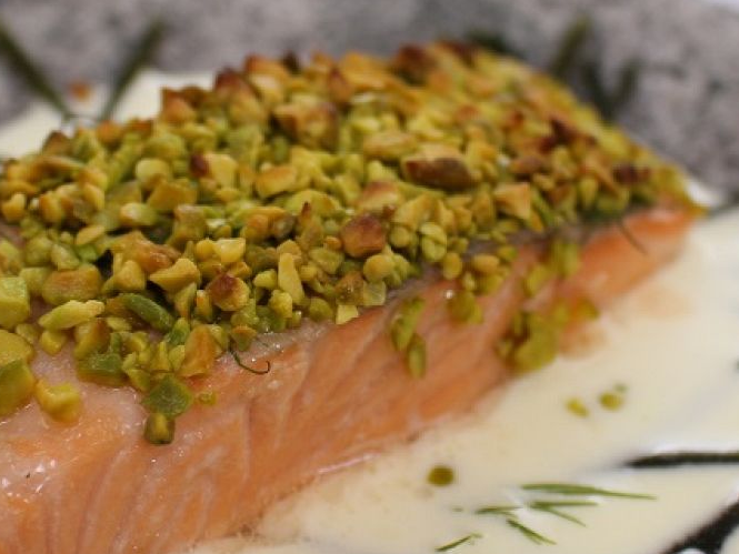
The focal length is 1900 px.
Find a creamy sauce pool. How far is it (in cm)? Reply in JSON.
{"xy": [483, 519], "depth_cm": 25.4}
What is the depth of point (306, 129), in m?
0.268
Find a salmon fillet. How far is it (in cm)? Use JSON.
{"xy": [218, 451], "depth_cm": 24.3}
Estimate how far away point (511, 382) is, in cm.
27.6
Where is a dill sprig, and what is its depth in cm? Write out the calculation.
Location: (582, 490)
Edges: (520, 486), (652, 497)
Apparent span = sqrt((652 - 520)^2 + (497 - 486)^2) = 132 px
Real span: about 1.8 cm
Distance from the camera = focal length * real span / apparent span = 1900 * 1.8 / 132 = 25.9 cm
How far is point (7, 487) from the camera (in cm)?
22.8
